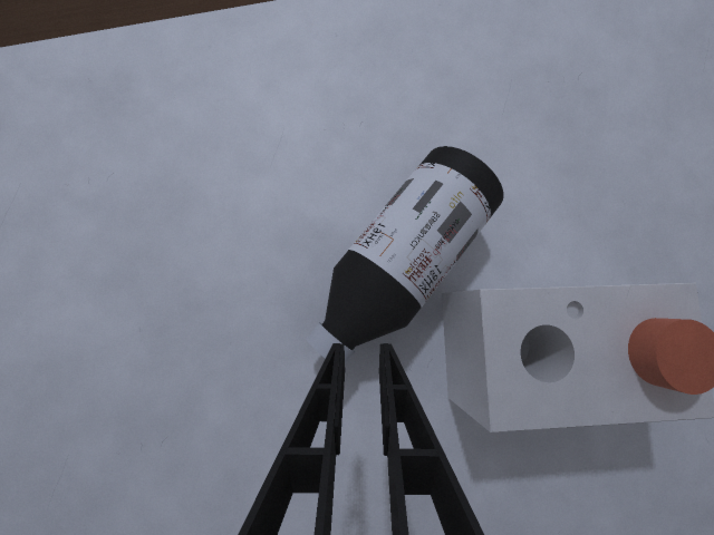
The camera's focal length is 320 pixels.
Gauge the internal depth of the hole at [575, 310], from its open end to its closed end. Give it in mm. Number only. 4
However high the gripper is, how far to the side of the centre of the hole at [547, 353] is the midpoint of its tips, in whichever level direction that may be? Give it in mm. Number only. 108
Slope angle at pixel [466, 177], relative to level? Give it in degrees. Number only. 3
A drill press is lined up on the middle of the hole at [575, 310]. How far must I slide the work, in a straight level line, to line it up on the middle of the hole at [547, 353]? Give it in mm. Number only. 30
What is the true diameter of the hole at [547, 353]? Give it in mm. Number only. 32
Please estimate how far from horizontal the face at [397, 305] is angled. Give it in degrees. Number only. 28
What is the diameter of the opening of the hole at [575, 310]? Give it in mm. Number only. 10
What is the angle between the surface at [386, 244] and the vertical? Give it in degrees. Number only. 64
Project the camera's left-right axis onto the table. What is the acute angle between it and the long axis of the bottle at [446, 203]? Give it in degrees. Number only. 51
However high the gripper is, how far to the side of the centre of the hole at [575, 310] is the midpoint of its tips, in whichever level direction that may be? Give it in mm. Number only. 127
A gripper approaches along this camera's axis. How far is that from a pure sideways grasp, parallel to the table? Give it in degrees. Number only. 82
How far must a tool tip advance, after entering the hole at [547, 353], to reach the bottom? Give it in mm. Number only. 43
